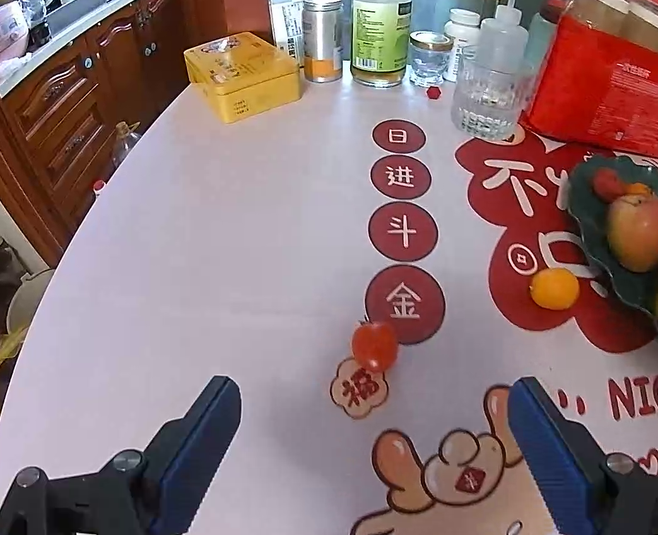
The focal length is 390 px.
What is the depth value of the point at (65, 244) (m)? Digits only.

0.988

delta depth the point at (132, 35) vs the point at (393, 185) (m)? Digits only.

0.890

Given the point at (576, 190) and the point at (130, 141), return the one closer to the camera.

point at (576, 190)

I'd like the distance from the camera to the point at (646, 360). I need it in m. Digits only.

0.217

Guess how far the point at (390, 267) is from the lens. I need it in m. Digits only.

0.280

